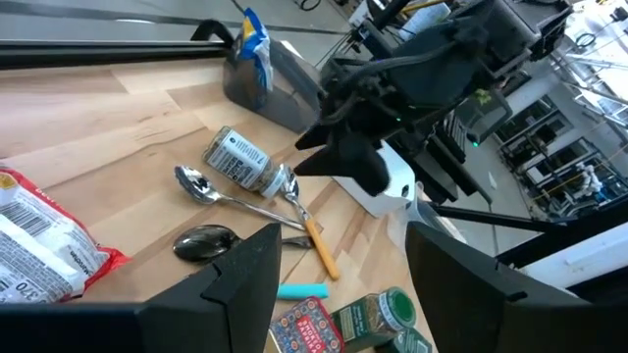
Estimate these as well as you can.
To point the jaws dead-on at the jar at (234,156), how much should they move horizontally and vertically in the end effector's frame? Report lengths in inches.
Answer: 4.6 inches left, 2.2 inches down
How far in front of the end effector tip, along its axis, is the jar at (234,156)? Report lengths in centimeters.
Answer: 29.8 centimeters
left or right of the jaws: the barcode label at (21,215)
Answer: left
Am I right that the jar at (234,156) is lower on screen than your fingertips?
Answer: no
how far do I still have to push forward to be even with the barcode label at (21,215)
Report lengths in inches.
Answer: 4.2 inches
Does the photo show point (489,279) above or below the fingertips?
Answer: below
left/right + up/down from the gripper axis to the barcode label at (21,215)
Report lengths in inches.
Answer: 8.8 inches left, 1.8 inches down
